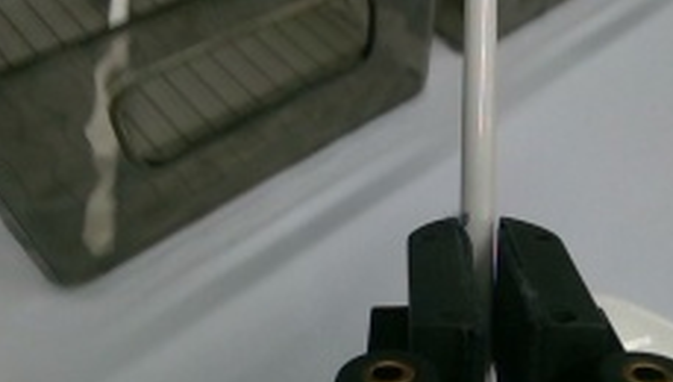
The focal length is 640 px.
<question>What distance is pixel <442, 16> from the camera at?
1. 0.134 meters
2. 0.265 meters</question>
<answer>2. 0.265 meters</answer>
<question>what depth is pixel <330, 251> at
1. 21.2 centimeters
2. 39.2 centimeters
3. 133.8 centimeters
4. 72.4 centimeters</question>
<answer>1. 21.2 centimeters</answer>
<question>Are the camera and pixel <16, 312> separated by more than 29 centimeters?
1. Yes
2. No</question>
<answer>2. No</answer>
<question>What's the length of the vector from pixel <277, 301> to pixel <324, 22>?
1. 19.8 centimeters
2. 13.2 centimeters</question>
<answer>2. 13.2 centimeters</answer>
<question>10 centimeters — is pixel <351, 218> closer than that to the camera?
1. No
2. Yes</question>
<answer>1. No</answer>
